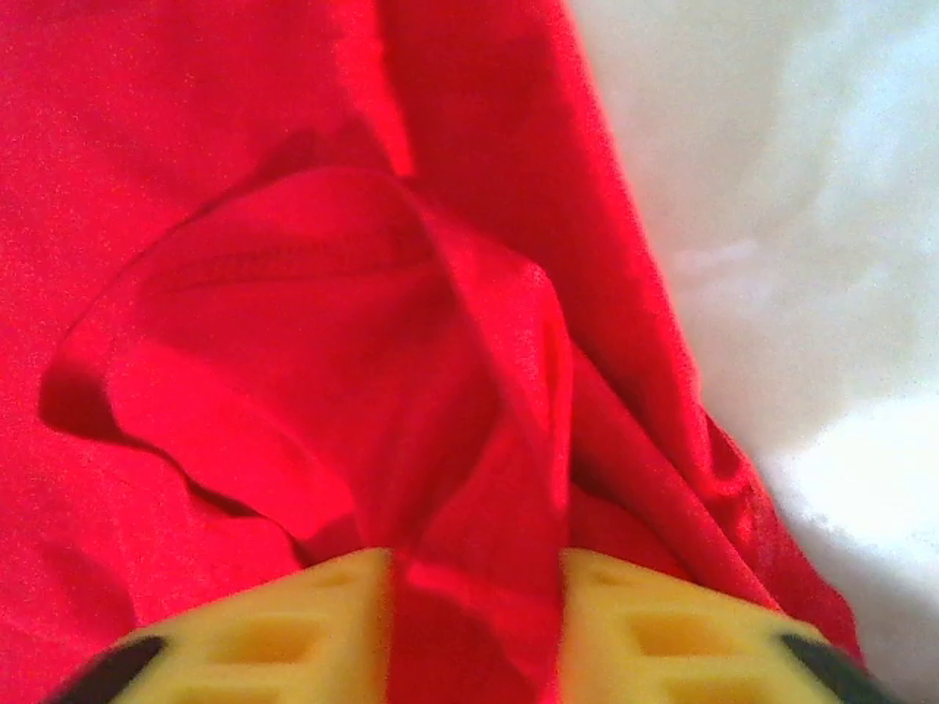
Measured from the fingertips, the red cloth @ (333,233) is 7.3 centimetres away.
